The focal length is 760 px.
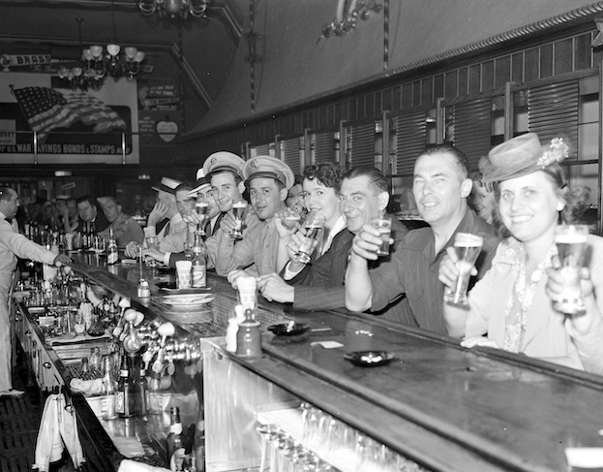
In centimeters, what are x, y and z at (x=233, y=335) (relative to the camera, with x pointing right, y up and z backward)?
(-20, -30, -231)

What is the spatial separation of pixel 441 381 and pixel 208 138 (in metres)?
13.5

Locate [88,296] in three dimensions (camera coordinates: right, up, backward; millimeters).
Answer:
(-1675, -472, -6014)

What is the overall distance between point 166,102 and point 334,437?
1660 cm

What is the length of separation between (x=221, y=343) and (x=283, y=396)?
274 millimetres

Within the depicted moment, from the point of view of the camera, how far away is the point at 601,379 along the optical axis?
1.62 metres

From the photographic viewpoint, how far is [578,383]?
1.63 metres

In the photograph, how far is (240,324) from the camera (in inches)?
87.1

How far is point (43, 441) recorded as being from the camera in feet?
15.1

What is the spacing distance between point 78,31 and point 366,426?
51.2 feet

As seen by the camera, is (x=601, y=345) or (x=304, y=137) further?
(x=304, y=137)

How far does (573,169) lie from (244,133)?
7727 millimetres

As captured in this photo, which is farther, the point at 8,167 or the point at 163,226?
the point at 8,167

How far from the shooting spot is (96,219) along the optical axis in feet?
43.0

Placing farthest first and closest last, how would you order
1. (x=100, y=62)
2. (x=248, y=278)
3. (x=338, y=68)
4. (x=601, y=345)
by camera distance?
(x=100, y=62)
(x=338, y=68)
(x=248, y=278)
(x=601, y=345)

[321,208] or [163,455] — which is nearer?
[163,455]

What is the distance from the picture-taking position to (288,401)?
2.49 meters

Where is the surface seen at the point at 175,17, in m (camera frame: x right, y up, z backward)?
(-2.18, 3.76, -13.29)

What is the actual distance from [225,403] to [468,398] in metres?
1.12

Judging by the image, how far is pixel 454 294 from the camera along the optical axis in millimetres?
2125

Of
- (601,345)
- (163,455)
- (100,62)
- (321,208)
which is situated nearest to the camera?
(601,345)

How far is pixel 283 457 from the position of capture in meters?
2.09

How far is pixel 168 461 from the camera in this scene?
9.49 ft
